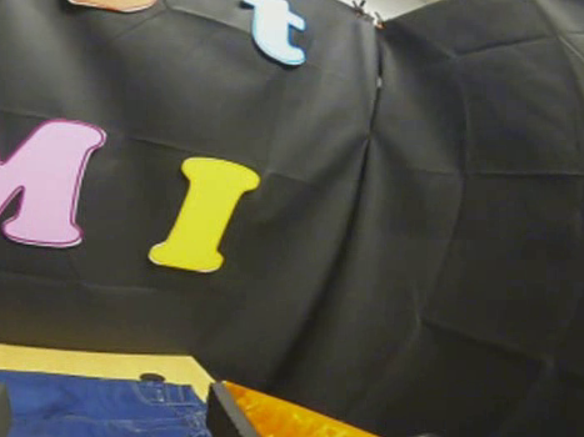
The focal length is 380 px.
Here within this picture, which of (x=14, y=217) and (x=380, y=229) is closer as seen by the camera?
(x=14, y=217)

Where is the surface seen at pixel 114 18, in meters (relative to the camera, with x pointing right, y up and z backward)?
(-0.256, 0.423, -0.535)

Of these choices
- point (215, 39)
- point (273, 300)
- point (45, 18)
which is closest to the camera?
point (45, 18)

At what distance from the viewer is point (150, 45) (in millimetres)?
587

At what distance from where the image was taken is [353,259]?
0.975 metres

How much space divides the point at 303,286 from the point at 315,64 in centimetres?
60.1

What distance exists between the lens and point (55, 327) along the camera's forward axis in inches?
24.45

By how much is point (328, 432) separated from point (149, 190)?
639mm

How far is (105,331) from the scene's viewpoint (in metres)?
0.688

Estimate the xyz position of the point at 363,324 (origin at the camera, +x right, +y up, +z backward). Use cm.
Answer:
(22.4, -30.8, -100.3)

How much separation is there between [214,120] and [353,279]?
22.21 inches

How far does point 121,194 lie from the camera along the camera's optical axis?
632mm

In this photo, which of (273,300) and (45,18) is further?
(273,300)

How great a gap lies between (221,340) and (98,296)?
0.342 metres

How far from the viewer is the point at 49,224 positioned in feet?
1.853

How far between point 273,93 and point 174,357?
2.347ft

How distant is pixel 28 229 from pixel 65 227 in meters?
0.070

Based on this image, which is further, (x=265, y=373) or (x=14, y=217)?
(x=265, y=373)

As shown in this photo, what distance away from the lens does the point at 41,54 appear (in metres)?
0.482

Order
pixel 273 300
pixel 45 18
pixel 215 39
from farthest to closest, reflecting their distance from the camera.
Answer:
pixel 273 300 > pixel 215 39 > pixel 45 18

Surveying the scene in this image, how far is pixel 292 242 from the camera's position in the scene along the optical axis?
2.908ft

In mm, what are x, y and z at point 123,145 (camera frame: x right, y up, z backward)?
(-287, 152, -610)

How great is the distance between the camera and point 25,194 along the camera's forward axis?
0.527 m
